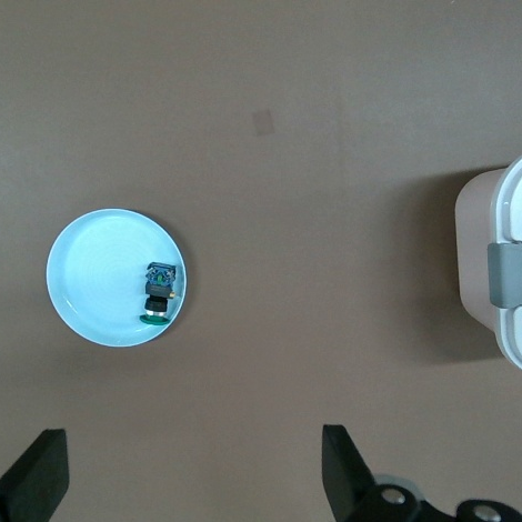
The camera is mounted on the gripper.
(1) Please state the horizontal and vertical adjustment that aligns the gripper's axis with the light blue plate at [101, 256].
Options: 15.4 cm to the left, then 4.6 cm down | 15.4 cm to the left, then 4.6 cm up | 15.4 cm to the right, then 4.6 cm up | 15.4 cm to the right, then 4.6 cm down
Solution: 15.4 cm to the left, then 4.6 cm up
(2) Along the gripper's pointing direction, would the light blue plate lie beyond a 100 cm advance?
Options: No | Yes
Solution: No
